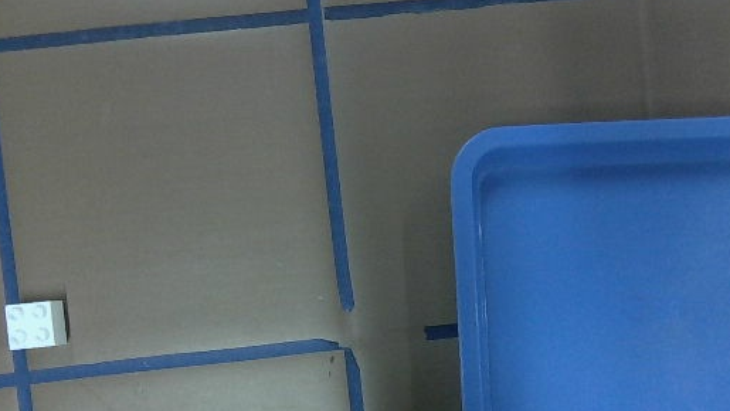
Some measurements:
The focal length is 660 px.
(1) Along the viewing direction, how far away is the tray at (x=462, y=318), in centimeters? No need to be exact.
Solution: 46 centimeters
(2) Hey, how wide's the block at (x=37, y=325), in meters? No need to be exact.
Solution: 0.04 meters
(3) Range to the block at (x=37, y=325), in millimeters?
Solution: 475 millimeters
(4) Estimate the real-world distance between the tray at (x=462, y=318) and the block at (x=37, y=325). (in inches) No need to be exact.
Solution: 12 inches
